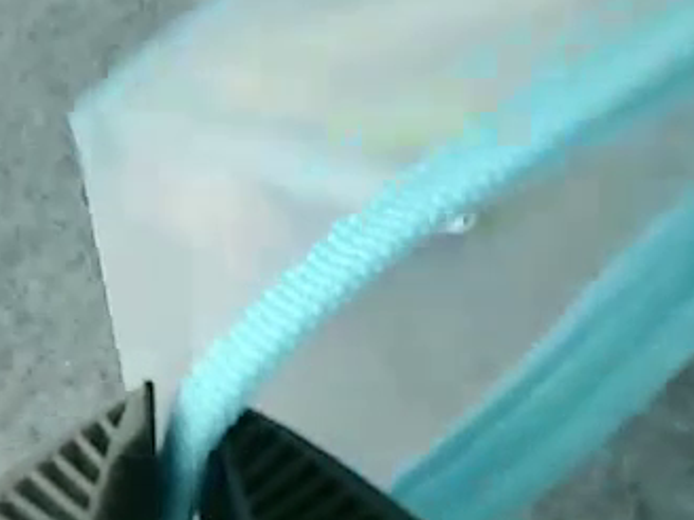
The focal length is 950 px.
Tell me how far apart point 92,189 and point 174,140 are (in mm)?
39

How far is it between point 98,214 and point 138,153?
0.082 ft

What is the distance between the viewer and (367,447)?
0.762ft

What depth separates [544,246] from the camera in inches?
9.05

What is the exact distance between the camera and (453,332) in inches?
9.30

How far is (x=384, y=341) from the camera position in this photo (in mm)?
238

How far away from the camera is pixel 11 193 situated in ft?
1.04

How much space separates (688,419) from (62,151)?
211mm

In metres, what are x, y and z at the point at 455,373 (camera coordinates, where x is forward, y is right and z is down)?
(0.234, 0.026, 0.027)

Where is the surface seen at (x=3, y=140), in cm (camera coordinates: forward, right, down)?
(33.0, -12.2, -4.3)

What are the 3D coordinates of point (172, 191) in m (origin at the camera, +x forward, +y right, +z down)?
(0.276, -0.051, -0.020)

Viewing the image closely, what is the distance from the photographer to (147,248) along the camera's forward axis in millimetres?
276

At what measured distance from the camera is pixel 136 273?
0.911 feet

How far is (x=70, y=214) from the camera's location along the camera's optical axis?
304 millimetres

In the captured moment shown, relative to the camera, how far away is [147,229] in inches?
10.93
